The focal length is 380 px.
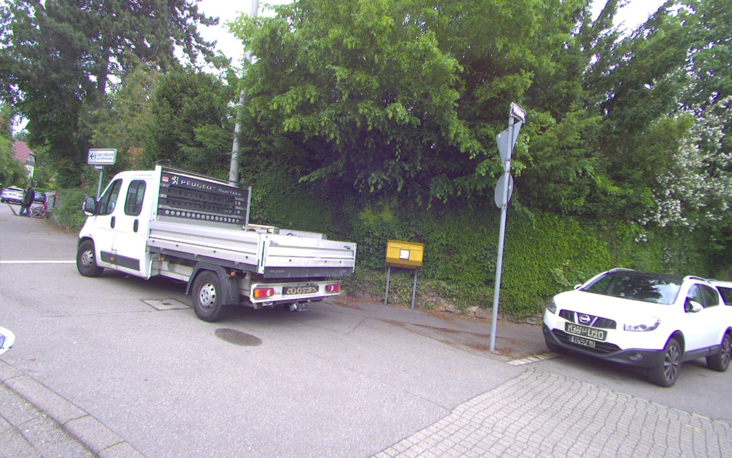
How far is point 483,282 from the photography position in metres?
9.03

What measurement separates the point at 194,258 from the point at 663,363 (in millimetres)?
6889

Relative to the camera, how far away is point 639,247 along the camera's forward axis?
9848 mm

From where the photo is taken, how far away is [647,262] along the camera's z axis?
990cm

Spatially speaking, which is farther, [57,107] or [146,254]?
[57,107]

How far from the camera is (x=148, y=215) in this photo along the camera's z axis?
6454mm

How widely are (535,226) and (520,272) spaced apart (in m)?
1.34

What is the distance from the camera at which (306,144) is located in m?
8.65

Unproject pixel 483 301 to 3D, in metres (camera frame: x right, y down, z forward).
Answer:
(2.78, 1.42, 8.99)

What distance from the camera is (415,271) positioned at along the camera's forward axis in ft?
29.5

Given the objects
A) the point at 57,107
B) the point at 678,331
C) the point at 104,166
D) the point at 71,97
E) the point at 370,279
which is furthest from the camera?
the point at 71,97

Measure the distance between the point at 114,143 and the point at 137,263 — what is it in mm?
9271

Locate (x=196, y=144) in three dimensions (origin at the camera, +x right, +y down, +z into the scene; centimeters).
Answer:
(-494, -263, 1090)

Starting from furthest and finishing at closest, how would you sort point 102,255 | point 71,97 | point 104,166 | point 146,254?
1. point 71,97
2. point 104,166
3. point 102,255
4. point 146,254

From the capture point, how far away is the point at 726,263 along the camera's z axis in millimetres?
13818

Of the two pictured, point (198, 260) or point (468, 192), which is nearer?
point (198, 260)

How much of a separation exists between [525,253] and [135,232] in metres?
8.14

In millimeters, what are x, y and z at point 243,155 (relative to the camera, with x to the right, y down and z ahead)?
(-3321, -2147, 10029)

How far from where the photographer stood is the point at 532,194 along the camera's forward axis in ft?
27.7

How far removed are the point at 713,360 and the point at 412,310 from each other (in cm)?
556

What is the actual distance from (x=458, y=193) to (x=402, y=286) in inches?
97.1

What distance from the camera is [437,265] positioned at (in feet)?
29.3
